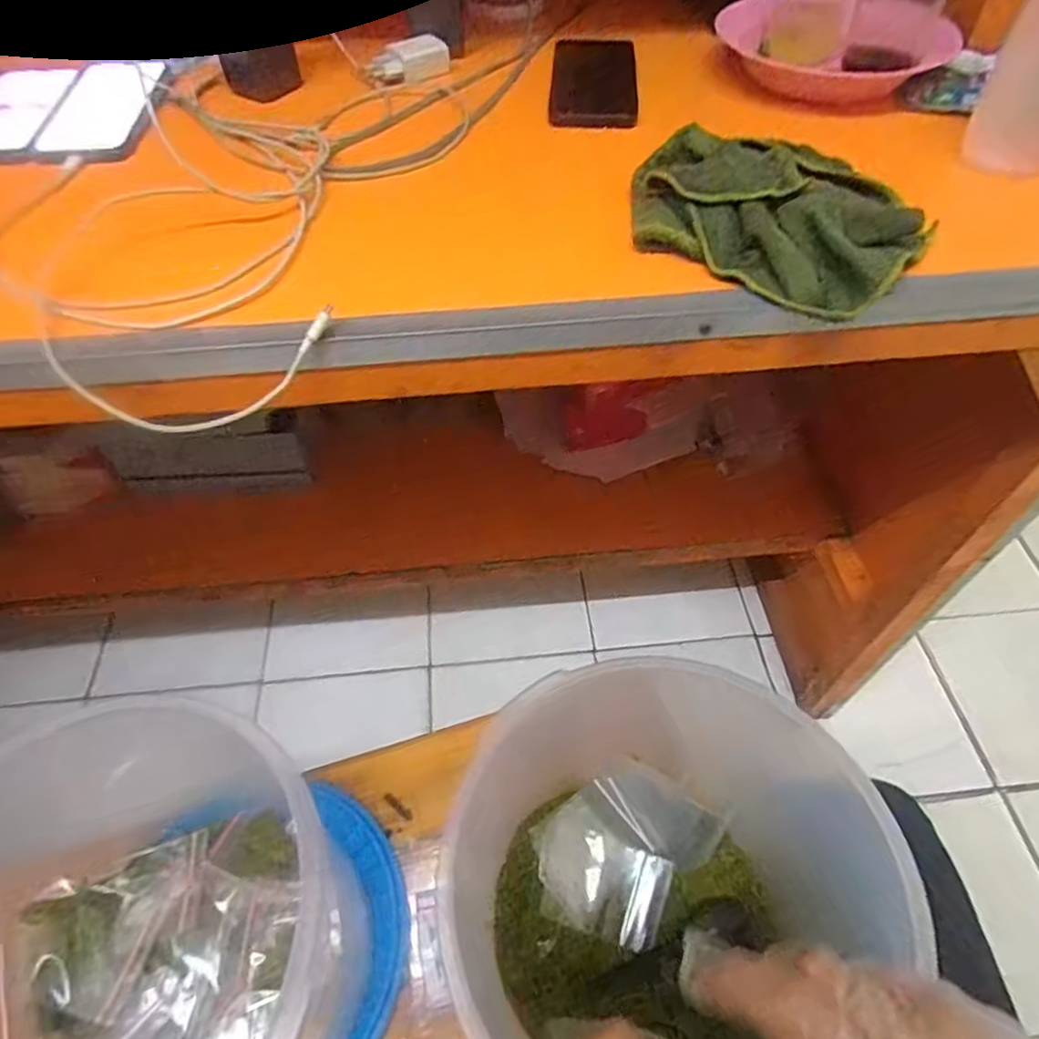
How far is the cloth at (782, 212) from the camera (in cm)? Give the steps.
Opposite edges: (641, 164), (905, 273)
Actual size across the line of sight ≈ 19.6 cm
Apparent size = √((905 − 641)² + (273 − 164)²) = 286 px
Focal length ≈ 650 px
Distance from the camera = focal length × actual size / apparent size = 650 × 19.6 / 286 = 44.5 cm
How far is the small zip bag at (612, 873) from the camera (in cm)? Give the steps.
Opposite edges: (533, 830), (660, 925)
Actual size across the line of sight ≈ 13.0 cm
Apparent size = √((660 − 533)² + (925 − 830)²) = 159 px
Distance from the camera = focal length × actual size / apparent size = 650 × 13.0 / 159 = 53.1 cm
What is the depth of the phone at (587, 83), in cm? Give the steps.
Opposite edges: (549, 88), (637, 88)
Actual size across the line of sight ≈ 8.4 cm
Apparent size = 637 − 549 = 88 px
Distance from the camera = focal length × actual size / apparent size = 650 × 8.4 / 88 = 62.0 cm
